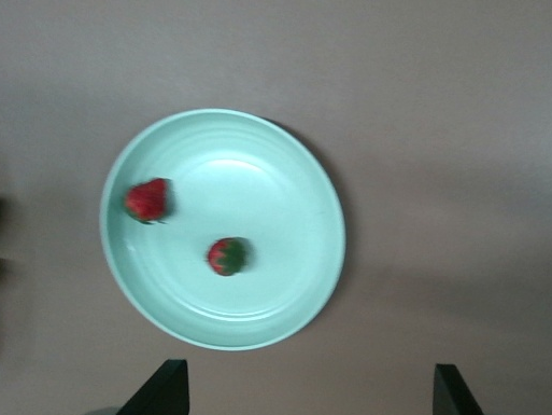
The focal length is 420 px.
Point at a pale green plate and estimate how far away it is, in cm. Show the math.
Pixel: (303, 160)
Endpoints: (100, 230), (344, 230)
Size in pixels = 344 − 100 = 244 px
True size ≈ 20.0 cm
Depth = focal length × true size ÷ size in pixels = 420 × 20.0 ÷ 244 = 34.4 cm
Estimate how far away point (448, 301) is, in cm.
35.5
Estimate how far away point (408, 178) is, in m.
0.335
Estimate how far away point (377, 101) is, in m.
0.324
